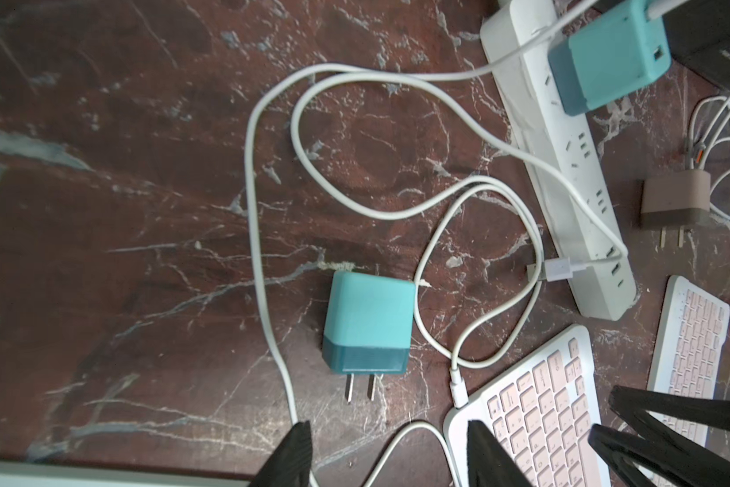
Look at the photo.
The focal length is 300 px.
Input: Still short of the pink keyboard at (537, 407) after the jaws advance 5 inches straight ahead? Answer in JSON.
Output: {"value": false}
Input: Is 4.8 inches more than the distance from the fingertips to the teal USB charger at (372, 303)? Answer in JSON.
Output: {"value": true}
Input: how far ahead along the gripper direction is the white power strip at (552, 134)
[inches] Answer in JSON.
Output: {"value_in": 5.6}
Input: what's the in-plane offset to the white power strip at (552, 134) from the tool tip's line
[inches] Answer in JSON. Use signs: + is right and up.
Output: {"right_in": 4.2, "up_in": 2.8}
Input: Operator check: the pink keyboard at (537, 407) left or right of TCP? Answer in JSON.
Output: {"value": "right"}
